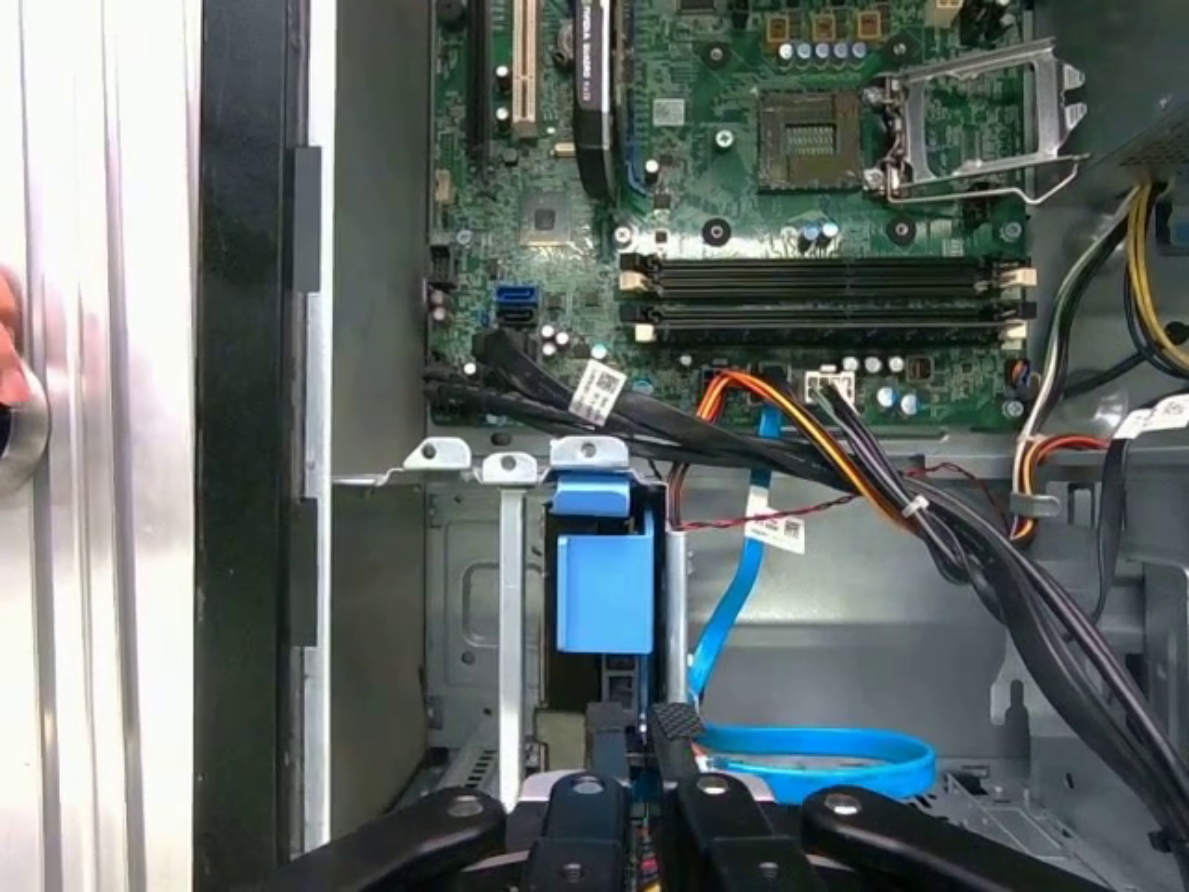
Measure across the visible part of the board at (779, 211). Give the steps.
Real size ≈ 24.5 cm
Edges: (431, 203), (1025, 218)
Size in pixels = sqrt((1025 - 431)^2 + (218 - 203)^2) = 594 px
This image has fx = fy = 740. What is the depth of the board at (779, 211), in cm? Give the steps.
Distance = focal length * real size / size in pixels = 740 * 24.5 / 594 = 30.5 cm
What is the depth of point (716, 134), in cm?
30.7
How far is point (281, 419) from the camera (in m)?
0.154
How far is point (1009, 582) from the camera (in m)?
0.222
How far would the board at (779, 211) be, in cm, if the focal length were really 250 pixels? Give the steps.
Distance = focal length * real size / size in pixels = 250 * 24.5 / 594 = 10.3 cm
